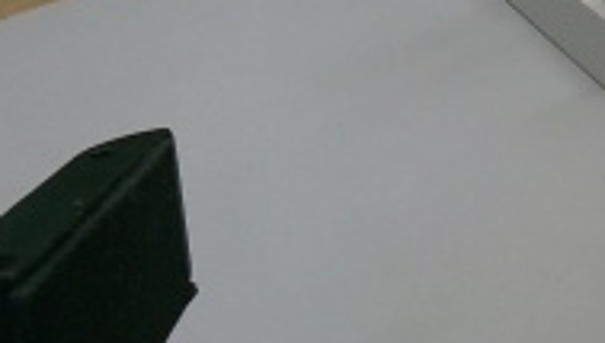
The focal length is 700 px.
sensor-to-spot at pixel (x=286, y=123) distance (mm):
325
depth of the spot at pixel (x=603, y=161) (mm):
266
the spot at pixel (x=286, y=123) to the spot at pixel (x=500, y=81) straight line (mm):
103
